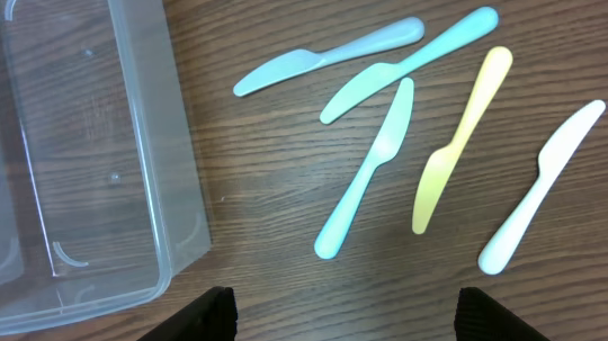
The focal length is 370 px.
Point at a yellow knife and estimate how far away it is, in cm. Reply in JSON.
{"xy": [498, 61], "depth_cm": 30.7}
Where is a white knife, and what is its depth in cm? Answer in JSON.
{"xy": [559, 149], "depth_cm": 30.6}
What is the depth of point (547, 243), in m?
0.312
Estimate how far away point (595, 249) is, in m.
0.309
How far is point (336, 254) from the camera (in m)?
0.324
